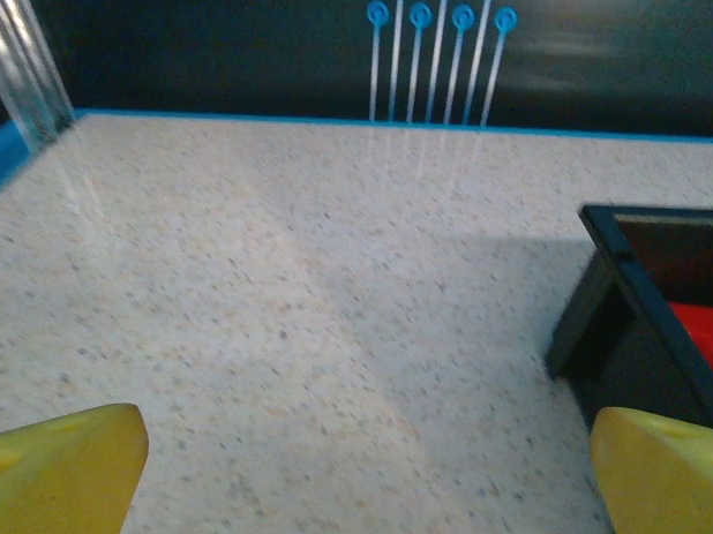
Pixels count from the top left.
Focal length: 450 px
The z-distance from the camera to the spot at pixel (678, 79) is 0.409 meters.
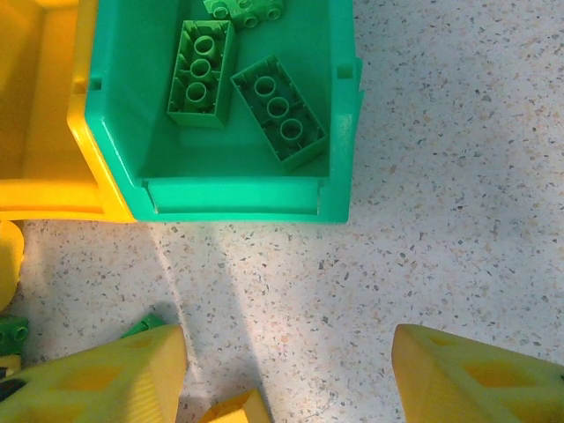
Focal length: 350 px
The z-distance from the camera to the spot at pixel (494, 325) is 0.188 meters.
